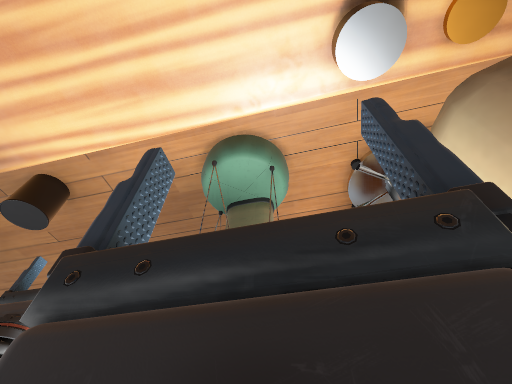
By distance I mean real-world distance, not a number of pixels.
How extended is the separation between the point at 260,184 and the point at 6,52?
1.183 m

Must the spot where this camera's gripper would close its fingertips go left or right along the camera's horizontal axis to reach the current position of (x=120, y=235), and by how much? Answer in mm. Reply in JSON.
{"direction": "left", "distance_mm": 55}

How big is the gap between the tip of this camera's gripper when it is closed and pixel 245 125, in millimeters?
1410

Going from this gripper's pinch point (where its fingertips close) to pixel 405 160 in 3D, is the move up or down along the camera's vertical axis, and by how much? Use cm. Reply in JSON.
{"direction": "down", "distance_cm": 1.8}

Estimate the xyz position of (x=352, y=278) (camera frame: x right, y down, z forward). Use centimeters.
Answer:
(1.9, 1.7, 5.2)

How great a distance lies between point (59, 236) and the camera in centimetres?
215.7

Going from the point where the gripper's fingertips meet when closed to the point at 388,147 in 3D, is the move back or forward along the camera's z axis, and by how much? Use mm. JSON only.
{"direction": "back", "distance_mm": 43}

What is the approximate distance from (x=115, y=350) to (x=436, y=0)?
0.524 m

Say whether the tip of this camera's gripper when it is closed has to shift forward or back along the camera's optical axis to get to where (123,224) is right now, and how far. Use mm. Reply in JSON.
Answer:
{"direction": "back", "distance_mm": 41}

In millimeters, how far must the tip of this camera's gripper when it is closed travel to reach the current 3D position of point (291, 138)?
1460

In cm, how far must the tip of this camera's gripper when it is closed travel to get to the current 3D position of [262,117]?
138.8

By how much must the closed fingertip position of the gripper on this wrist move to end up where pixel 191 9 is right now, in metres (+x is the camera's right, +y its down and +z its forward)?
(-0.095, -0.235, 0.233)

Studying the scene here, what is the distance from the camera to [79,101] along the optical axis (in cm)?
47.2

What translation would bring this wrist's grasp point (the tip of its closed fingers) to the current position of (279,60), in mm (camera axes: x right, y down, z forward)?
(36, -182, 276)

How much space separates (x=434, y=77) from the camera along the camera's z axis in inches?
52.66

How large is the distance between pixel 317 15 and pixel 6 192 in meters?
2.368

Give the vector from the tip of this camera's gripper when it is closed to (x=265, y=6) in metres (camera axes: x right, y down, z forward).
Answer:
(0.012, -0.237, 0.230)

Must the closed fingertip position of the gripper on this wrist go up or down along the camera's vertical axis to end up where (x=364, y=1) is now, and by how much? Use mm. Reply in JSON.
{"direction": "up", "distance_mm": 241}

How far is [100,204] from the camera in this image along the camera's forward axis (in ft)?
6.308

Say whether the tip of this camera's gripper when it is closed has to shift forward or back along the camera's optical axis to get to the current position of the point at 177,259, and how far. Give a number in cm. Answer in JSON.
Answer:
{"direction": "back", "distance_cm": 8.4}
